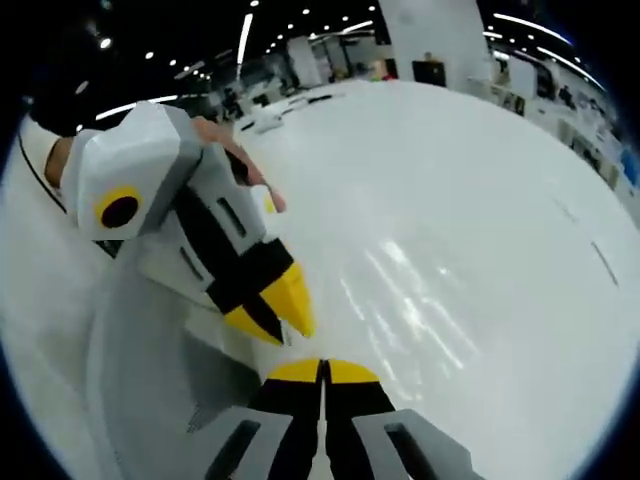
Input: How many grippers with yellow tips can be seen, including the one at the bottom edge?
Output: There are two grippers with yellow tips.
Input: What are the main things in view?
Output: In view are gripper devices, a person's hand, a shiny white tabletop, a grey container-like object, and a room with ceiling lights in the background.
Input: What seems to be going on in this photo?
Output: Someone seems to be bringing a hand-held gripper close to another gripper over a table, perhaps to handle something small, but the exact task isn't clear.
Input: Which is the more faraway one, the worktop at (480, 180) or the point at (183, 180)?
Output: the worktop at (480, 180)
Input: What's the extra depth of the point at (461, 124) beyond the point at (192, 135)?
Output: approx. 34.1 cm
